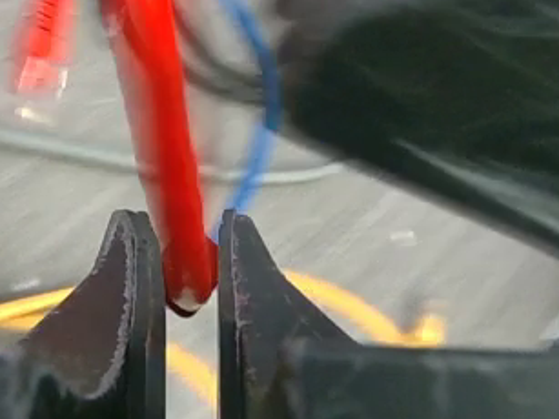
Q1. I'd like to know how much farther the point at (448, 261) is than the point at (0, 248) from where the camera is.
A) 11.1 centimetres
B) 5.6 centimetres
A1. A

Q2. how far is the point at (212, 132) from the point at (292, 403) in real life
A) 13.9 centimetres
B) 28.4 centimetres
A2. B

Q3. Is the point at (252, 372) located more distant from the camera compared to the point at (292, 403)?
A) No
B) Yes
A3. B

